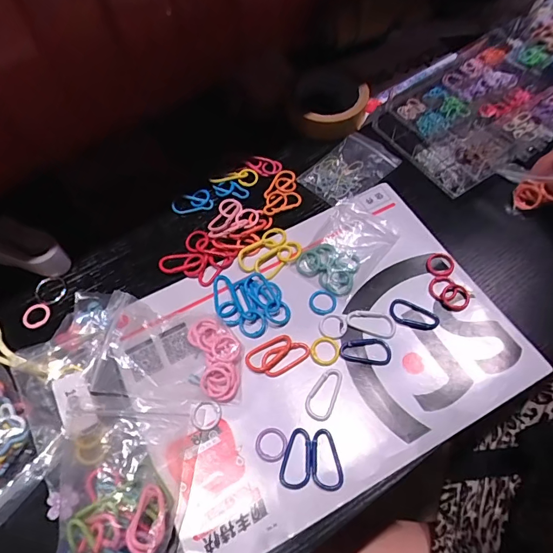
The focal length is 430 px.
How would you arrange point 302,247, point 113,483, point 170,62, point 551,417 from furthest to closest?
point 551,417 > point 170,62 > point 302,247 > point 113,483

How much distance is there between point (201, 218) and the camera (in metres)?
0.467

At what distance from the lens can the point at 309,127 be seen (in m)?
0.491

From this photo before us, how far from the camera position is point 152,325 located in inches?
15.77

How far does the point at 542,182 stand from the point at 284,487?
37.7 centimetres

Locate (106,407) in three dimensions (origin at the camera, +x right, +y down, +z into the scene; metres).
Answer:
(-0.136, 0.105, 0.341)

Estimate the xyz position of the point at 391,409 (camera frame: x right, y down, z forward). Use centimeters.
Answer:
(9.5, 11.0, 35.5)

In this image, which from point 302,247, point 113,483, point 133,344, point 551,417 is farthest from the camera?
point 551,417

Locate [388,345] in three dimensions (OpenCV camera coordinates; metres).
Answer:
(0.100, 0.062, 0.382)

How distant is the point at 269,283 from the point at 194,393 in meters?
0.122

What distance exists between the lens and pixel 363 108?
527mm

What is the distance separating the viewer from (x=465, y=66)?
508 mm

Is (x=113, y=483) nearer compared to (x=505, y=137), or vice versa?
(x=113, y=483)

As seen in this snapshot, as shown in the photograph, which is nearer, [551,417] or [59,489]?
[59,489]

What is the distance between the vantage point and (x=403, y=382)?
365 millimetres

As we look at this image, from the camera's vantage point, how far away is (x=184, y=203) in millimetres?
470

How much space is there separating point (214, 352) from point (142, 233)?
0.171 m

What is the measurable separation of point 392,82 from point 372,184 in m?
0.179

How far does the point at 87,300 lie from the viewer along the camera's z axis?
0.414 meters

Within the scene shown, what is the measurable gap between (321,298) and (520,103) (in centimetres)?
31.0

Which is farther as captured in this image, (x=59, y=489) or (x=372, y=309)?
(x=372, y=309)

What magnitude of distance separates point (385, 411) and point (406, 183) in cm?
24.8

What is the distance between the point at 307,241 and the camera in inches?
17.18
